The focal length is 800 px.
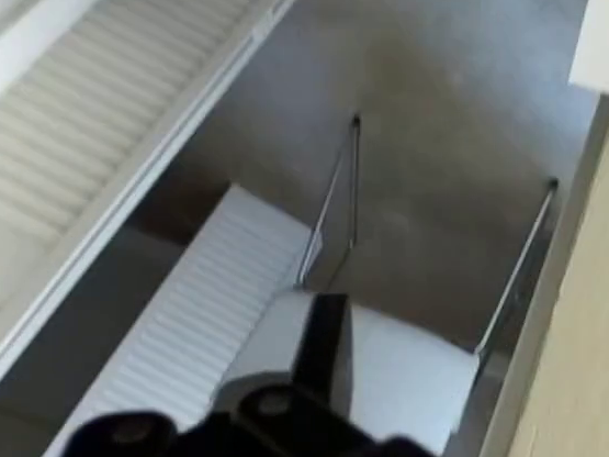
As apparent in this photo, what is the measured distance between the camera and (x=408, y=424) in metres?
1.49

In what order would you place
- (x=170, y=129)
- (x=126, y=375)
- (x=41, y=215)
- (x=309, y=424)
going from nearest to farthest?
(x=309, y=424) < (x=41, y=215) < (x=170, y=129) < (x=126, y=375)

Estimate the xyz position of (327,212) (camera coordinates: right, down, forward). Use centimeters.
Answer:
(6.8, -4.4, 225.2)

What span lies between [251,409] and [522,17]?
1.57 m

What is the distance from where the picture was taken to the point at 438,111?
185.6cm

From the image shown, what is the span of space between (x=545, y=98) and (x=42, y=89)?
3.254ft

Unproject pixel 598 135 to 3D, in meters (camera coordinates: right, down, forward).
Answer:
(0.279, -0.088, 0.734)

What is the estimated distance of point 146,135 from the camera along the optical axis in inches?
59.13

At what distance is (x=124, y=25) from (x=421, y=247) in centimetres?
106.3

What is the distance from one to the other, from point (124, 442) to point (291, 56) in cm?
189.9

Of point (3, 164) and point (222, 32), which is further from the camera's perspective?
point (222, 32)

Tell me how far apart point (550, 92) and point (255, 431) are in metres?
1.67

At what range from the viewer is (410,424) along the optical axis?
1.50 m

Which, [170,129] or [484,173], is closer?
[170,129]

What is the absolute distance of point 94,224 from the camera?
4.589ft

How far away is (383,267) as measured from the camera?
246.6 cm

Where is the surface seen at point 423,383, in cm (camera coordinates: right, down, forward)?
(23.9, 31.2, 160.5)

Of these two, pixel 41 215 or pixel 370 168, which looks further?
pixel 370 168

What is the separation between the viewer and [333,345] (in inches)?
5.31

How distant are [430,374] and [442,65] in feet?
2.20

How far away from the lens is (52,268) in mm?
1343

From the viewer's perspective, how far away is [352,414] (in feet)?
4.80

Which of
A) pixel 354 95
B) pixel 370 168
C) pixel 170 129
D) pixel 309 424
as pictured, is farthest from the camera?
pixel 370 168
